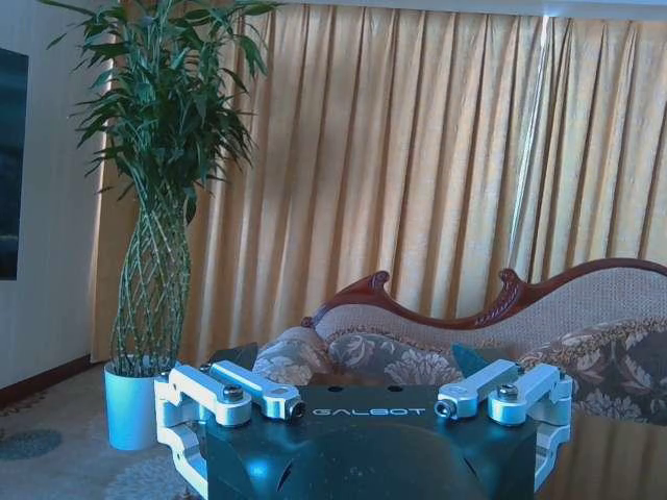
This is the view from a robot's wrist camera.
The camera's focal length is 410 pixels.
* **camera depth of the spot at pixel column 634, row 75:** 7.3 ft.
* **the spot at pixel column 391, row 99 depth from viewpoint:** 7.8 ft.
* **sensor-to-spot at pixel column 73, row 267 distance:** 7.9 ft.
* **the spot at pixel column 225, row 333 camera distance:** 8.3 ft.
